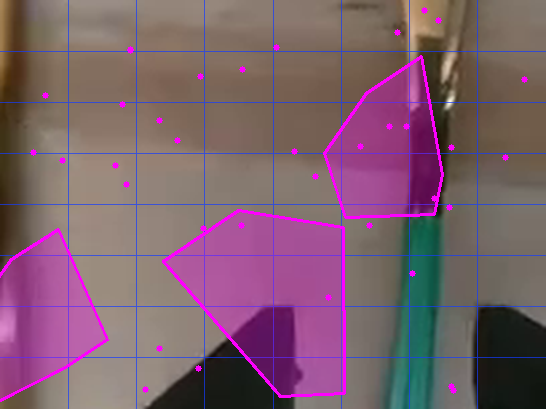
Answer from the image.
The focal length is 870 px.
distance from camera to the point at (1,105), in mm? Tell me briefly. Roughly 106 mm from the viewpoint.
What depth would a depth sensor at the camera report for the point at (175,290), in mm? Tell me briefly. Close to 114 mm.
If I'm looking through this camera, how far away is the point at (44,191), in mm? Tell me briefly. 110 mm.
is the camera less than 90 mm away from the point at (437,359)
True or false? false
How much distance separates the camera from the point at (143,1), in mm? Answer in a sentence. It's roughly 100 mm from the lens.
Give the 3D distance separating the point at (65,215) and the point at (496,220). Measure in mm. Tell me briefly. Looks like 54 mm.
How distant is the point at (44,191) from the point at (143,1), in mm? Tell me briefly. Best guess: 28 mm.
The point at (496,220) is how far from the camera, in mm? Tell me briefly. Roughly 107 mm from the viewpoint.
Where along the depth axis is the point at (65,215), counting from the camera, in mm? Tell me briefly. Somewhere near 111 mm.
